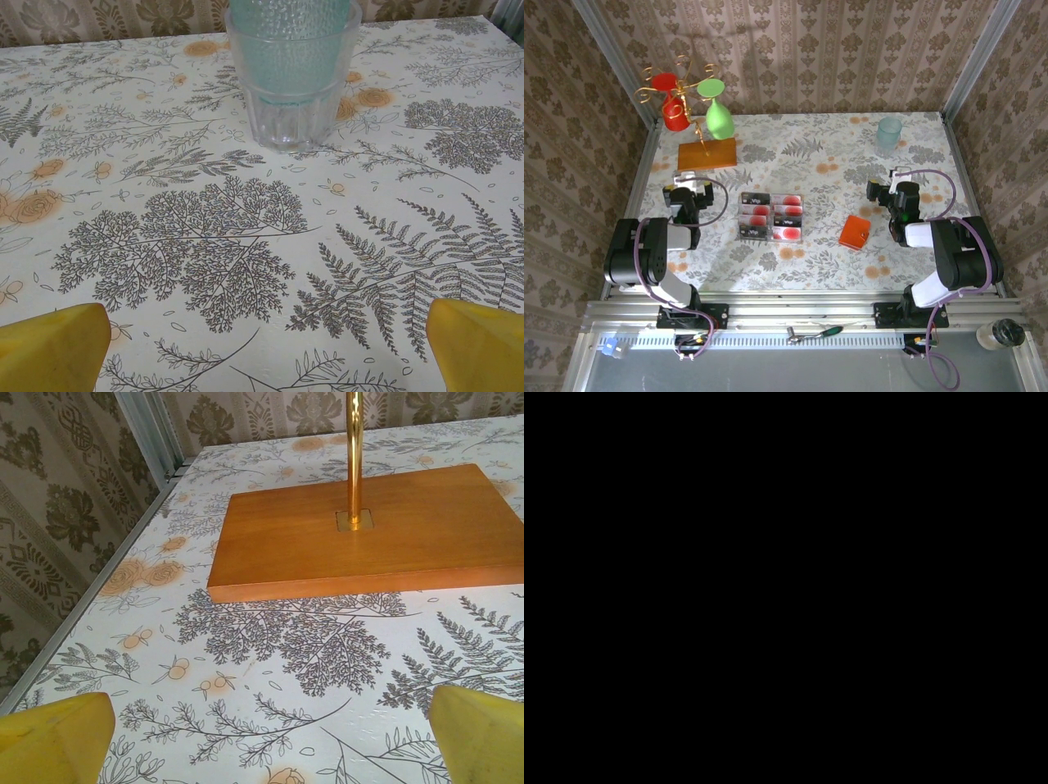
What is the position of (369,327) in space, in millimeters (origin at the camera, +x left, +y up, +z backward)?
(-53, -66, -159)

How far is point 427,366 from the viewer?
14.6 cm

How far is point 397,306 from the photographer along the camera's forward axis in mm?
165

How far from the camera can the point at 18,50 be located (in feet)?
1.271

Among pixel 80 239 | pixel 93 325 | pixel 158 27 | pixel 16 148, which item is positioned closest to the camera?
pixel 93 325

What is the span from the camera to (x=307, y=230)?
198 millimetres

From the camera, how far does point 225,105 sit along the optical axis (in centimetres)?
29.0

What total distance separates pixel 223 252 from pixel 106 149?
0.467 ft

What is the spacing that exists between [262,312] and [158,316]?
2.18 inches

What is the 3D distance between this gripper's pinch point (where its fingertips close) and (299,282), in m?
0.086

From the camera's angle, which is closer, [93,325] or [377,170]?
[93,325]

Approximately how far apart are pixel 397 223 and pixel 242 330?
0.114m

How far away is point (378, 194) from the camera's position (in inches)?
8.42

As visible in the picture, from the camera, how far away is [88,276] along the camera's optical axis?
0.606ft

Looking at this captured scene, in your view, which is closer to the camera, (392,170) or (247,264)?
(247,264)

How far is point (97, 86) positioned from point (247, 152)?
19.0 centimetres

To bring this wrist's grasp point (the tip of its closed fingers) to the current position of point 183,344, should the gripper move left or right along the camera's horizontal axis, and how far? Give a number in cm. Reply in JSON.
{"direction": "left", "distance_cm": 4.2}

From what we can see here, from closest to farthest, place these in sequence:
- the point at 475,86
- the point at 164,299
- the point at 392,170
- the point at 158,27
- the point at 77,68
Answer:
the point at 164,299, the point at 392,170, the point at 475,86, the point at 77,68, the point at 158,27

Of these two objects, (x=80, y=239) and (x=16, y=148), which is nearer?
(x=80, y=239)

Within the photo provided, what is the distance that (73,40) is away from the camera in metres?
0.404

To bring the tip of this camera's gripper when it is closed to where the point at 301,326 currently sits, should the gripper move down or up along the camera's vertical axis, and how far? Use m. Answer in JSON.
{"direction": "down", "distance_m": 0.030}

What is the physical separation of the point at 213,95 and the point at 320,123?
121 mm

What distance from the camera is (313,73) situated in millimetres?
194

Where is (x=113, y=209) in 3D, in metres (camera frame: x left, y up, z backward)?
(0.103, -0.009, -0.216)

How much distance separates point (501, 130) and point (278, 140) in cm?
17.7

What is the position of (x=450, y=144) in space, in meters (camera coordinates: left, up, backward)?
(-0.142, 0.040, -0.242)

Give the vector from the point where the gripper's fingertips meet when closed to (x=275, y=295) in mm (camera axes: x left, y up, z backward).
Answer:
(-5, -18, -79)
